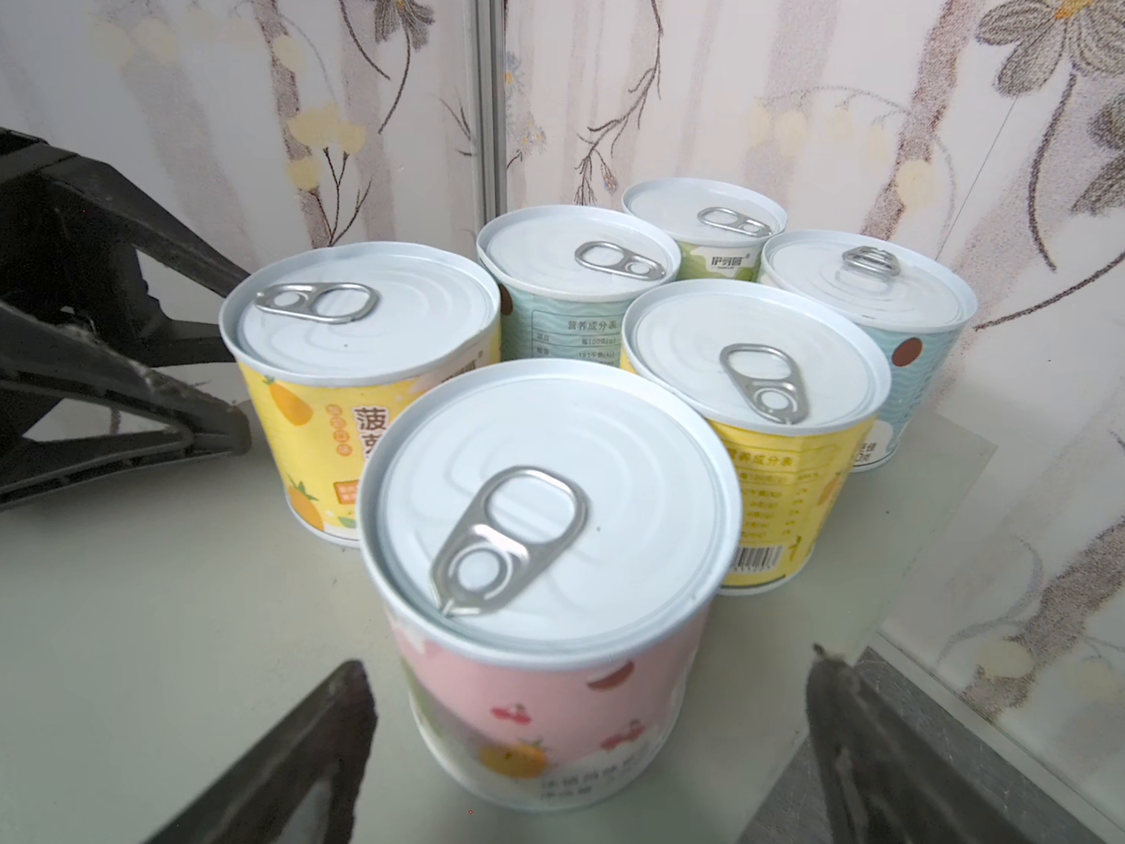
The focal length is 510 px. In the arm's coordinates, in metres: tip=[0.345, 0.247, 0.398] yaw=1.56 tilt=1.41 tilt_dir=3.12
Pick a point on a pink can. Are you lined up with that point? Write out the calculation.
Pink can: at (552, 490)
Going straight down, the gripper lands at: (584, 691)
Gap right in the image: about -0.008 m
Gap up in the image: about 0.027 m
Image right, in the arm's axes = (cos(yaw), sin(yaw)) = (cos(1.56), sin(1.56)) = (0.011, 1.000)
Image up, in the arm's axes = (-sin(yaw), cos(yaw)) = (-1.000, 0.011)
Move = gap right * image right + gap up * image up = -0.008 * (0.011, 1.000) + 0.027 * (-1.000, 0.011) = (-0.027, -0.008) m
Goal = tip + move = (0.345, 0.247) + (-0.027, -0.008) = (0.318, 0.239) m
Distance to move = sqrt((-0.027)^2 + (-0.008)^2) = 0.028 m
Lined up (within 0.02 m)? 0.028 >= 0.02, so no
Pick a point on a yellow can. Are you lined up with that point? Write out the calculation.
Yellow can: at (773, 365)
Going straight down, the gripper lands at: (584, 691)
Gap right in the image: about 0.051 m
Gap up in the image: about 0.075 m
Image right, in the arm's axes = (cos(yaw), sin(yaw)) = (cos(1.56), sin(1.56)) = (0.011, 1.000)
Image up, in the arm's axes = (-sin(yaw), cos(yaw)) = (-1.000, 0.011)
Move = gap right * image right + gap up * image up = 0.051 * (0.011, 1.000) + 0.075 * (-1.000, 0.011) = (-0.074, 0.052) m
Goal = tip + move = (0.345, 0.247) + (-0.074, 0.052) = (0.271, 0.299) m
Distance to move = sqrt((-0.074)^2 + 0.052^2) = 0.090 m
Lined up (within 0.02 m)? 0.090 >= 0.02, so no
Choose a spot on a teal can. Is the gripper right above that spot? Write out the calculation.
Teal can: at (572, 262)
Going straight down, the gripper lands at: (584, 691)
Gap right in the image: about -0.006 m
Gap up in the image: about 0.132 m
Image right, in the arm's axes = (cos(yaw), sin(yaw)) = (cos(1.56), sin(1.56)) = (0.011, 1.000)
Image up, in the arm's axes = (-sin(yaw), cos(yaw)) = (-1.000, 0.011)
Move = gap right * image right + gap up * image up = -0.006 * (0.011, 1.000) + 0.132 * (-1.000, 0.011) = (-0.132, -0.005) m
Goal = tip + move = (0.345, 0.247) + (-0.132, -0.005) = (0.213, 0.242) m
Distance to move = sqrt((-0.132)^2 + (-0.005)^2) = 0.132 m
Lined up (within 0.02 m)? 0.132 >= 0.02, so no
